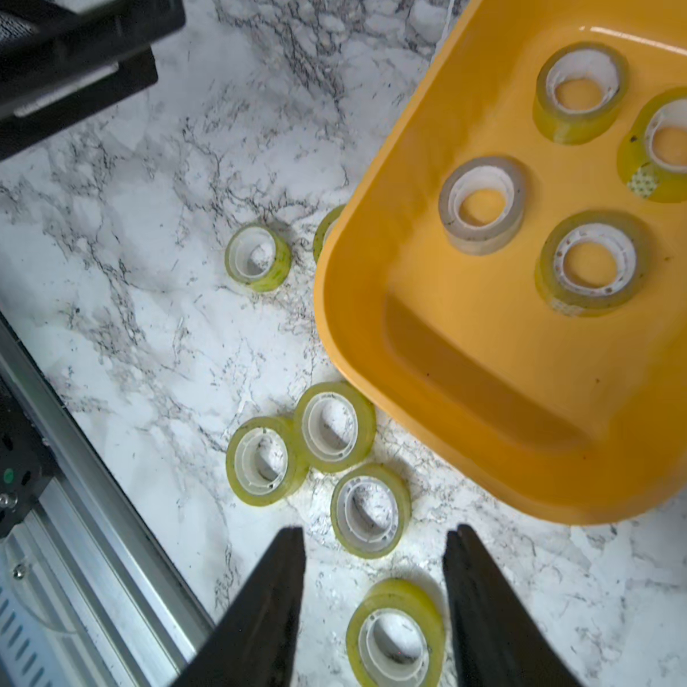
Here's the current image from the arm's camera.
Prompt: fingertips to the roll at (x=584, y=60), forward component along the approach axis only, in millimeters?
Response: It's 187 millimeters.

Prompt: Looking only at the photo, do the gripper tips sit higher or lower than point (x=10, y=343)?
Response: The gripper tips are lower in the photo.

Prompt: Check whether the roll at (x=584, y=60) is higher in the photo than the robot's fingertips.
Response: Yes.

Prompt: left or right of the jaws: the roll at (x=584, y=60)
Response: Right!

